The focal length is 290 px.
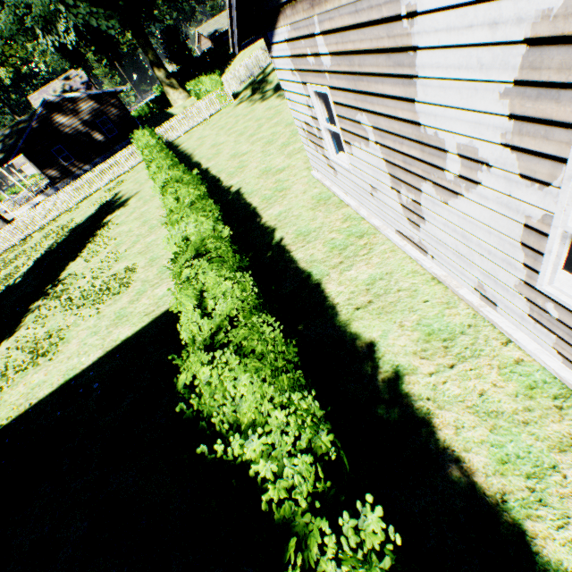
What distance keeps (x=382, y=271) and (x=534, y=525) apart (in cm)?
364

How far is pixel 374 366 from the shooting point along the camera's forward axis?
4125mm

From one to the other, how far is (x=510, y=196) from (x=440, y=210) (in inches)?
44.9

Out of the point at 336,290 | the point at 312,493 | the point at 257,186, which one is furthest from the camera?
the point at 257,186

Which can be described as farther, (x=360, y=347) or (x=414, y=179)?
(x=360, y=347)

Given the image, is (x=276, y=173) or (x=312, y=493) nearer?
(x=312, y=493)

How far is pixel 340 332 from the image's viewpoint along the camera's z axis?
15.6 ft

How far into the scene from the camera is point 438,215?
3793mm

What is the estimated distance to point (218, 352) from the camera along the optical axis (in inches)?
120

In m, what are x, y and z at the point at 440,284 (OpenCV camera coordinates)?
(2.46, -0.02, 4.56)

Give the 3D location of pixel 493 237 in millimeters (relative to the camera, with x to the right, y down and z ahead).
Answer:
(2209, -518, 3041)

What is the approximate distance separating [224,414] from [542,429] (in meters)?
3.26

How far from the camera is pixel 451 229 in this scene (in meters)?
3.67

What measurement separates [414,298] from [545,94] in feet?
10.2

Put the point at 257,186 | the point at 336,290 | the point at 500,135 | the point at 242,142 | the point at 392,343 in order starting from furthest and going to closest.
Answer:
the point at 242,142
the point at 257,186
the point at 336,290
the point at 392,343
the point at 500,135

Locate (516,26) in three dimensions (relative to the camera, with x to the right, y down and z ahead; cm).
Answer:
(148, -167, 184)

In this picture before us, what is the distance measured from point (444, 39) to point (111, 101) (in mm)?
34244

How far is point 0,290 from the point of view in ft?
49.5

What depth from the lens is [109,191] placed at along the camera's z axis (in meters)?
20.4

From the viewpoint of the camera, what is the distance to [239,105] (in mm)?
21719

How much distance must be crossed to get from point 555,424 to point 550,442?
197 millimetres

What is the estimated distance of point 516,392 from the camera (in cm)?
325

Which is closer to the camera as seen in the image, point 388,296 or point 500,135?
point 500,135
